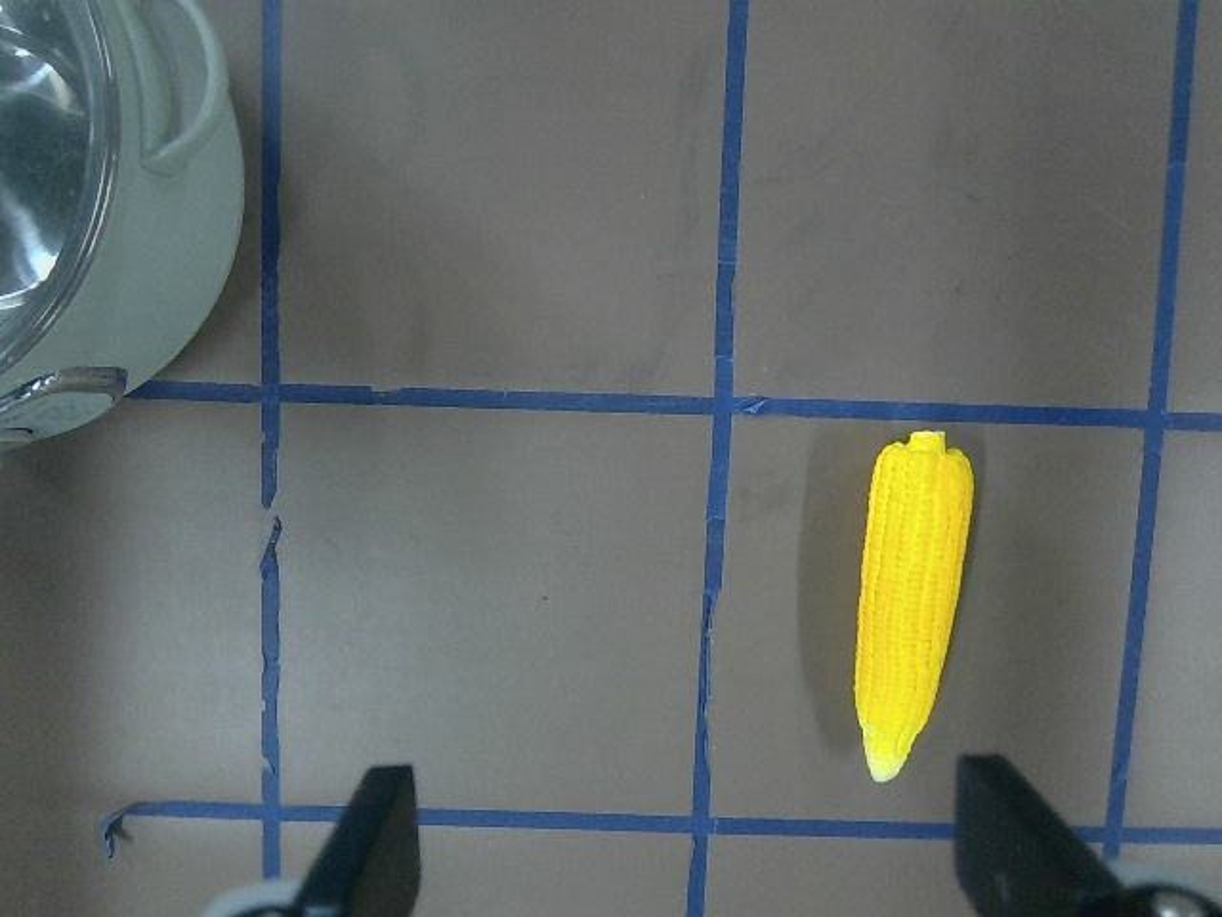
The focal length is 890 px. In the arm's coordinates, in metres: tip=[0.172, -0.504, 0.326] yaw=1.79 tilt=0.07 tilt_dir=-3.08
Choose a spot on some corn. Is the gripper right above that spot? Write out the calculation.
Corn: at (919, 520)
Spot straight below the gripper: (636, 544)
Gap right in the picture ≈ 0.141 m
Gap up in the picture ≈ 0.016 m
Picture right, in the arm's axes = (cos(yaw), sin(yaw)) = (cos(1.79), sin(1.79)) = (-0.217, 0.976)
Picture up, in the arm's axes = (-sin(yaw), cos(yaw)) = (-0.976, -0.217)
Move = gap right × picture right + gap up × picture up = 0.141 × (-0.217, 0.976) + 0.016 × (-0.976, -0.217) = (-0.046, 0.134) m
Target = tip + move = (0.172, -0.504) + (-0.046, 0.134) = (0.126, -0.370) m
Length of the move = √((-0.046)² + 0.134²) = 0.142 m
Lined up (within 0.02 m)? 0.142 ≥ 0.02, so no
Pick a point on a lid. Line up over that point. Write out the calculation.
Lid: at (58, 86)
Spot straight below the gripper: (636, 544)
Gap right in the picture ≈ -0.273 m
Gap up in the picture ≈ 0.232 m
Picture right, in the arm's axes = (cos(yaw), sin(yaw)) = (cos(1.79), sin(1.79)) = (-0.217, 0.976)
Picture up, in the arm's axes = (-sin(yaw), cos(yaw)) = (-0.976, -0.217)
Move = gap right × picture right + gap up × picture up = -0.273 × (-0.217, 0.976) + 0.232 × (-0.976, -0.217) = (-0.167, -0.317) m
Target = tip + move = (0.172, -0.504) + (-0.167, -0.317) = (0.005, -0.821) m
Length of the move = √((-0.167)² + (-0.317)²) = 0.358 m
Already lined up (within 0.02 m)? 0.358 ≥ 0.02, so no
